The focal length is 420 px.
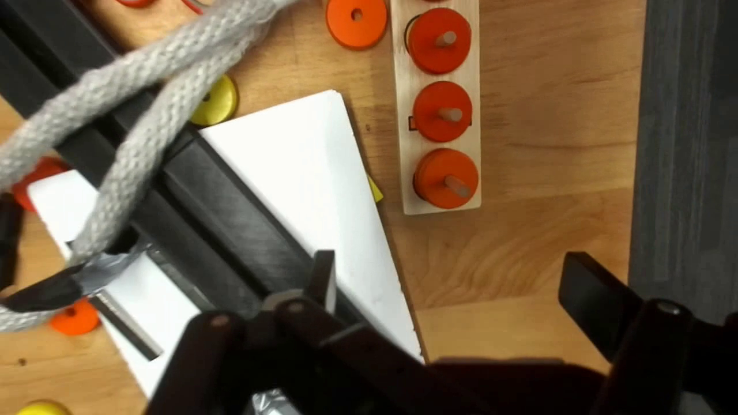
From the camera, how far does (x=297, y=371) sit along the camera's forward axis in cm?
11.7

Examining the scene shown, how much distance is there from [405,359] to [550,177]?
0.248 m

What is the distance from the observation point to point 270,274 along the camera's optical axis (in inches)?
10.24

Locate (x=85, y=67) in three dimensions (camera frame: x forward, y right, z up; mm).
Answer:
(222, -150, 75)

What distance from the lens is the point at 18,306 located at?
0.217 meters

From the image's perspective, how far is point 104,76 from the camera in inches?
8.28

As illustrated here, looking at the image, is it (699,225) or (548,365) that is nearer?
(548,365)

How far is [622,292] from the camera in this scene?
126 mm

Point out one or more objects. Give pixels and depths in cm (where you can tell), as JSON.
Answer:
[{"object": "black track", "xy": [224, 212], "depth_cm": 24.8}, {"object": "loose orange ring", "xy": [357, 21]}, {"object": "white panel", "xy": [323, 173], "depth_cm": 26.1}, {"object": "wooden board", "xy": [409, 86], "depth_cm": 26.3}]

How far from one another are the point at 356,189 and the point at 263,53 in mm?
102

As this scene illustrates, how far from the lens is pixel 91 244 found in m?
0.236

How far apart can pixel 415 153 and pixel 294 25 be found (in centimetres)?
10.8

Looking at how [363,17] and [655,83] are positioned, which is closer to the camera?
[363,17]

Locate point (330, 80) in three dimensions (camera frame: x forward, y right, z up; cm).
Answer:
(26.8, -2.6, 8.2)

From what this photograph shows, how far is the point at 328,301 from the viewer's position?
0.131 m

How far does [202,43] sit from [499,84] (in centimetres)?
18.1

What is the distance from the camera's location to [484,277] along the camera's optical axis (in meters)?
0.314
